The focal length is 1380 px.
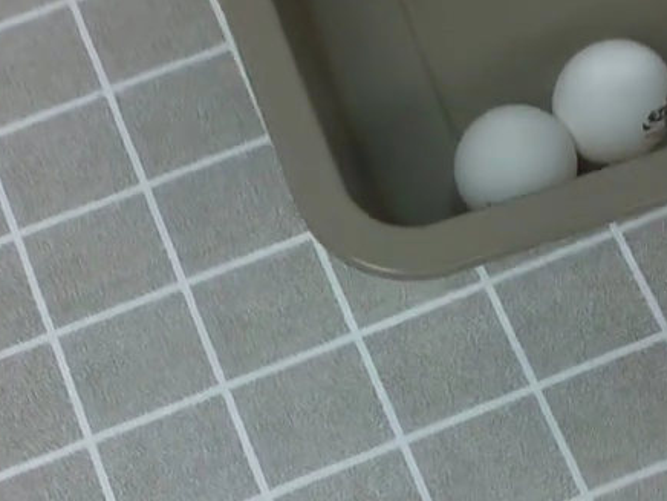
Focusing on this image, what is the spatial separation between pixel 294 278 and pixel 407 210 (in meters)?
0.045

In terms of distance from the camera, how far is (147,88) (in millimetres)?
496

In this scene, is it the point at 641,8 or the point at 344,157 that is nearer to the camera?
the point at 344,157

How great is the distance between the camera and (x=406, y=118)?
48.7 centimetres

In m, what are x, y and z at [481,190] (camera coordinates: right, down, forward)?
(0.048, -0.019, 0.447)

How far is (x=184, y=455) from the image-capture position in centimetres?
44.8

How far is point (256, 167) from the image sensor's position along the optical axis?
483mm

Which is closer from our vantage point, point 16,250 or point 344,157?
point 344,157

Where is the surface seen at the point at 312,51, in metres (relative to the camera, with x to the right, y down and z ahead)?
(-0.007, -0.069, 0.483)

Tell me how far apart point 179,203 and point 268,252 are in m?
0.036

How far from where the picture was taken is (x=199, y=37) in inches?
19.78

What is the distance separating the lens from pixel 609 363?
454mm

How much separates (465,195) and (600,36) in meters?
0.086

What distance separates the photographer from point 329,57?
0.493m

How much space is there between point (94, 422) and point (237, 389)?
0.049 meters

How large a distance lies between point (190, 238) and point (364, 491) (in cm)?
10.7

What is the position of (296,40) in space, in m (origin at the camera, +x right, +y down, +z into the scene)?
(-0.012, -0.066, 0.439)

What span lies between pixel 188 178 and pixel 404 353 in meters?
0.098

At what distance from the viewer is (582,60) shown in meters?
0.453

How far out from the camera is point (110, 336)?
464mm
